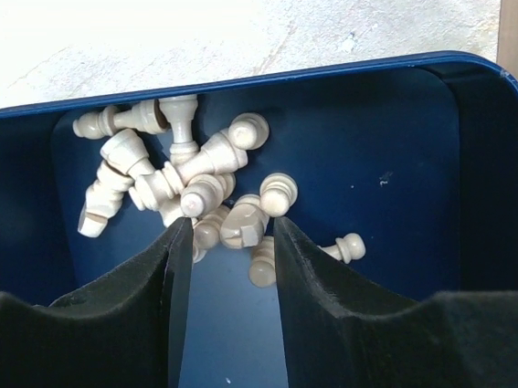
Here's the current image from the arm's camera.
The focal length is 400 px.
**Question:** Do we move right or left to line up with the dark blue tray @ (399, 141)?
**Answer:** Right

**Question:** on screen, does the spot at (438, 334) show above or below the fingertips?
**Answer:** Below

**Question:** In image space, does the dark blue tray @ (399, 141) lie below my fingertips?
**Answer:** No

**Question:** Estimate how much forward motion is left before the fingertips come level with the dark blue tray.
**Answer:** 3.4 cm

